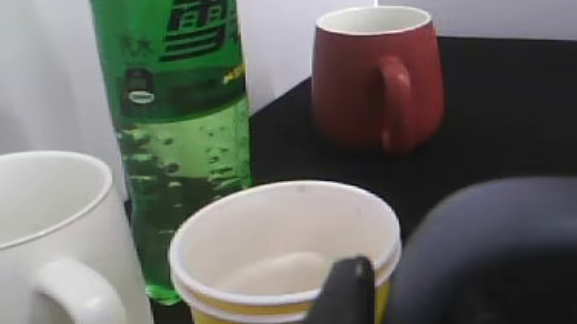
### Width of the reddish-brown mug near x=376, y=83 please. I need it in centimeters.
8.6 centimeters, roughly.

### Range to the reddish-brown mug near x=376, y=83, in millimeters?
It's roughly 471 millimeters from the lens.

